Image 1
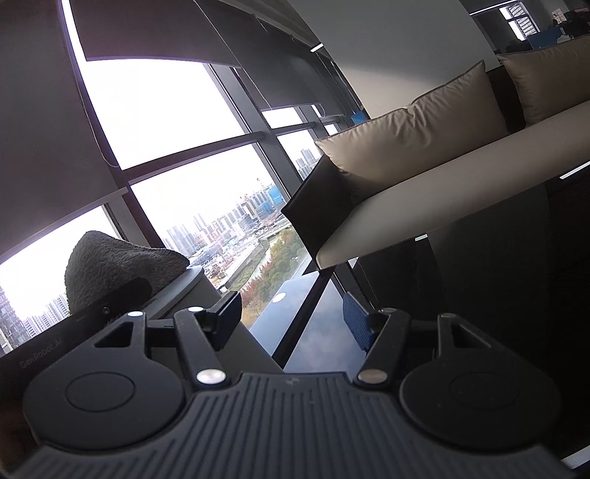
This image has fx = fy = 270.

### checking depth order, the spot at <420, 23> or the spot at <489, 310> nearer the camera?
the spot at <489, 310>

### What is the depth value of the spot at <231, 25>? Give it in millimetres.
2697 mm

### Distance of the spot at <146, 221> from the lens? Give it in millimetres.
1154 mm

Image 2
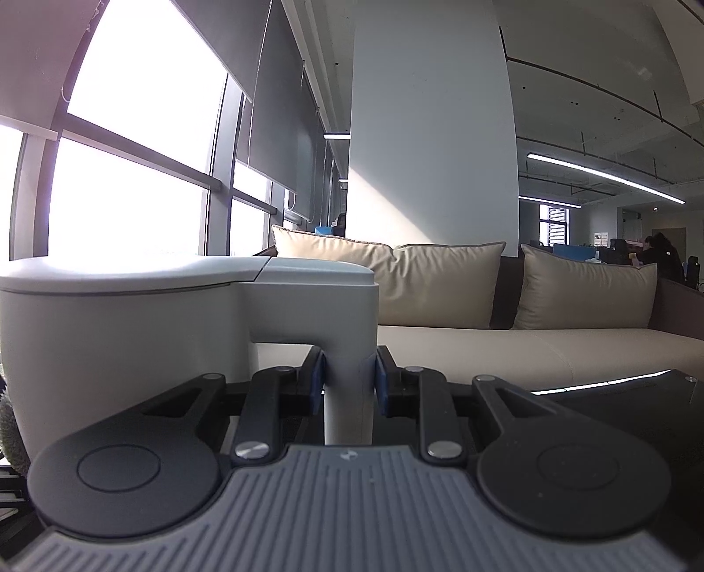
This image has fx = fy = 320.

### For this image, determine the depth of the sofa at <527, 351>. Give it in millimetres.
989 mm

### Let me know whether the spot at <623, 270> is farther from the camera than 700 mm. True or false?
true

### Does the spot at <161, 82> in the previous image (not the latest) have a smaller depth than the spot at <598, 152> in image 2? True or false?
true

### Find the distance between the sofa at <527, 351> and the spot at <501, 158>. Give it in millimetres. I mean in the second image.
1210 mm

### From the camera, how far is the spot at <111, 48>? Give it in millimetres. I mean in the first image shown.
1153 mm

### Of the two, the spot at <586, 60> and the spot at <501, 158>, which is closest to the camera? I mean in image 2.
the spot at <501, 158>

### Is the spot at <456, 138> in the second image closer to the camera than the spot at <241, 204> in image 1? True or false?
true

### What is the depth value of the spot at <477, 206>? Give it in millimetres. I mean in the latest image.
1694 mm

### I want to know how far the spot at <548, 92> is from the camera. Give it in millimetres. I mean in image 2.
3902 mm

